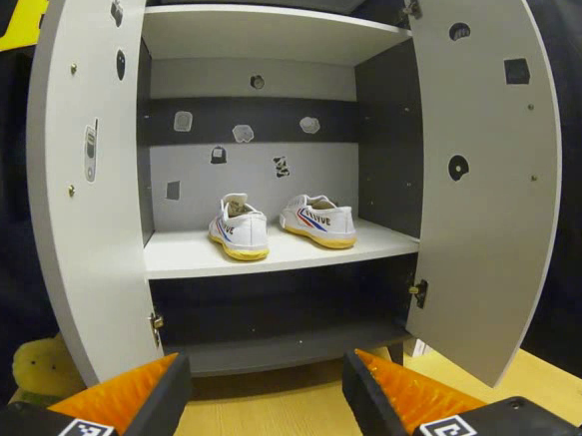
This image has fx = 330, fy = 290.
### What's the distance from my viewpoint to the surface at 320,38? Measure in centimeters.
About 53.8 cm.

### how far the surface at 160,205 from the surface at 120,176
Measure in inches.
About 14.6 in.

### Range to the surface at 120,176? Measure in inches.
About 11.9 in.

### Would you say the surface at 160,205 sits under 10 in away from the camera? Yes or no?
No.

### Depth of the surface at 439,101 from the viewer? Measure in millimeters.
About 450 mm.

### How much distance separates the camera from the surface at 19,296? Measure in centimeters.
About 60.1 cm.

